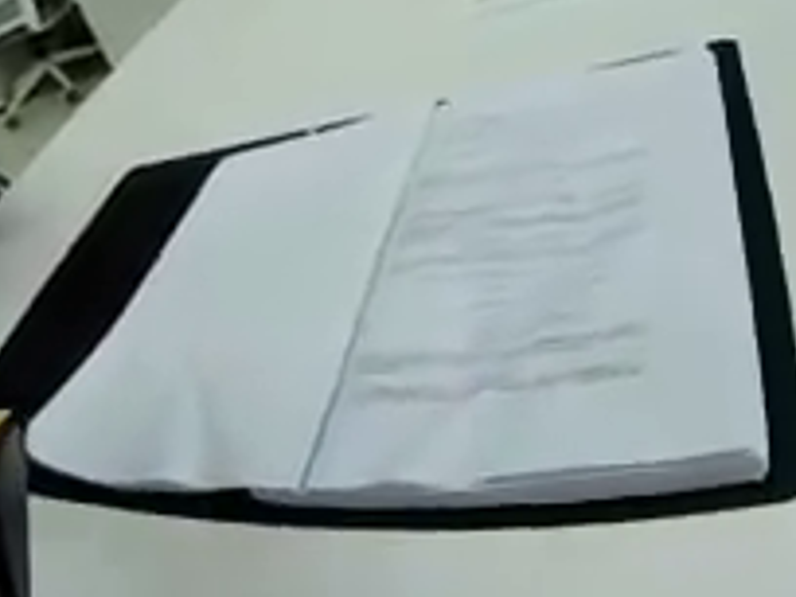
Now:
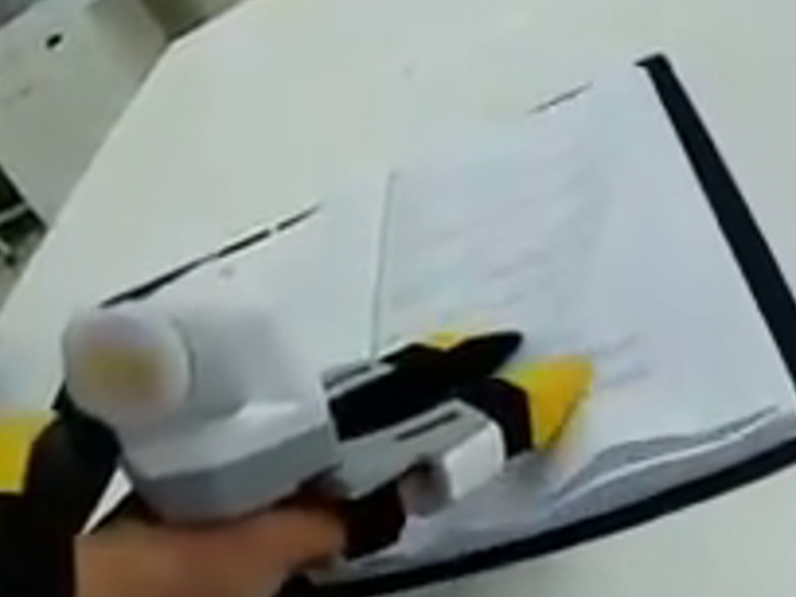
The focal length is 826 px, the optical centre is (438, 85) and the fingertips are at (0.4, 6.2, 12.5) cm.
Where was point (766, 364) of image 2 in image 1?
[745, 394]
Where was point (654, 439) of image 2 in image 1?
[617, 440]
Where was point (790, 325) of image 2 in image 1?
[780, 358]
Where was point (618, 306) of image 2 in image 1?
[621, 291]
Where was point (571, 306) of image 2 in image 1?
[576, 280]
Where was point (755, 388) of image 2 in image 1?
[728, 416]
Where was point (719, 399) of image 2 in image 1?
[691, 417]
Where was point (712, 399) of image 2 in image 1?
[683, 415]
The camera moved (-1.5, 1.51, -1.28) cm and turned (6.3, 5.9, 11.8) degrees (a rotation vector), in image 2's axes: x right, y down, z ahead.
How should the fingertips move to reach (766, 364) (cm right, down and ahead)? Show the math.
In image 1: (745, 394)
Lens distortion: significant, but it mostly cancels in the depth
Corrected for the turn = (745, 394) rotated by (-6.3, -5.9, -11.8) degrees = (728, 425)
Parallax in y = 425 - 364 = 61 px
Pixels from centre = 425 - 85 = 340 px
Depth = (focal length · move down - pixels from centre · move ahead) / parallax = (826 · 1.51 - 340 · (-1.28)) / 61 = (1247.26 - (-435.2)) / 61 = 1682.46 / 61 = 27.6 cm
Right of the camera ≈ 12.1 cm
Down from the camera ≈ 10.3 cm
From the fingertips = (right, down, depth) - fingertips = (12.1, 10.3, 27.6) - (0.4, 6.2, 12.5) = (11.7, 4.1, 15.1) cm
Between the fingers? no
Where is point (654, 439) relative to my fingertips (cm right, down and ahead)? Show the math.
In image 1: (617, 440)
Lens distortion: too large to triangulate
Depth by eye ≈ 27.9 cm
Right of the camera ≈ 8.0 cm
Down from the camera ≈ 13.1 cm
From the fingertips = (right, down, depth) - fingertips = (8.0, 13.1, 27.9) - (0.4, 6.2, 12.5) = (7.6, 6.9, 15.4) cm
Between the fingers? no
